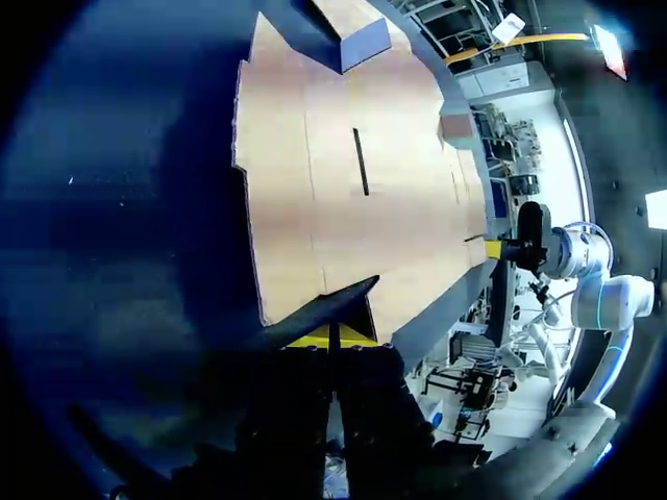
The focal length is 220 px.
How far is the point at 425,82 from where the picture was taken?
0.236 metres

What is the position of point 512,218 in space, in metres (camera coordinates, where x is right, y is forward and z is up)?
(3.245, 3.061, 0.489)

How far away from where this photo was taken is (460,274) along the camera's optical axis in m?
0.236

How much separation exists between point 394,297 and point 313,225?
0.074 m

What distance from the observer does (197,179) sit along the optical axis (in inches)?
2.60

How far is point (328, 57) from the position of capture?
4.43 inches

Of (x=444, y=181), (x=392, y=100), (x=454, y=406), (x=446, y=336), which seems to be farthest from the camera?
(x=454, y=406)

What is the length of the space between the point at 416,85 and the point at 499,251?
24.6 cm

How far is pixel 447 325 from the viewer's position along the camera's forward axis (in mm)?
220

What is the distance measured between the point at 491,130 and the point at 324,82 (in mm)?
4725

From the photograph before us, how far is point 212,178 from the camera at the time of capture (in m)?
0.070

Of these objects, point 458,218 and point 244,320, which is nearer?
point 244,320

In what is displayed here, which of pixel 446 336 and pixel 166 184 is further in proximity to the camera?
pixel 446 336

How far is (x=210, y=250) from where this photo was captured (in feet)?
0.228

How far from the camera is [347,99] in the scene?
0.392 feet

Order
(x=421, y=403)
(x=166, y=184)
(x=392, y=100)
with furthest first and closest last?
(x=421, y=403)
(x=392, y=100)
(x=166, y=184)

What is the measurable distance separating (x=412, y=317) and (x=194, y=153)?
0.167 metres

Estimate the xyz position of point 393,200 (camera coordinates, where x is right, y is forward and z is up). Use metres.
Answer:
(0.039, 0.142, 0.030)

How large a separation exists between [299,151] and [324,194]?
2.4 centimetres

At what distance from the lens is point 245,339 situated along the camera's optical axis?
7.5 cm

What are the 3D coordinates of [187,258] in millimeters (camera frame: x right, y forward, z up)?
(-51, 64, -5)

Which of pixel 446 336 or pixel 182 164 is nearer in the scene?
pixel 182 164

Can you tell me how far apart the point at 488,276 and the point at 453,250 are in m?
0.307
